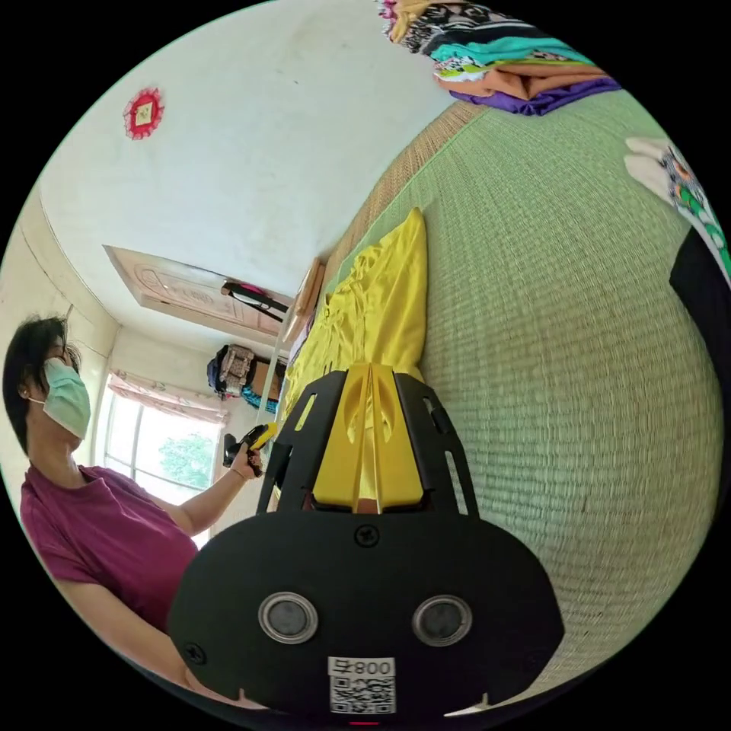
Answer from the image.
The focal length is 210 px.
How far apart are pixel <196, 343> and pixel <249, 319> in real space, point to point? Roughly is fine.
4 feet

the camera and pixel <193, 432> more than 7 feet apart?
Yes

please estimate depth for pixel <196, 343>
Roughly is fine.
8 feet

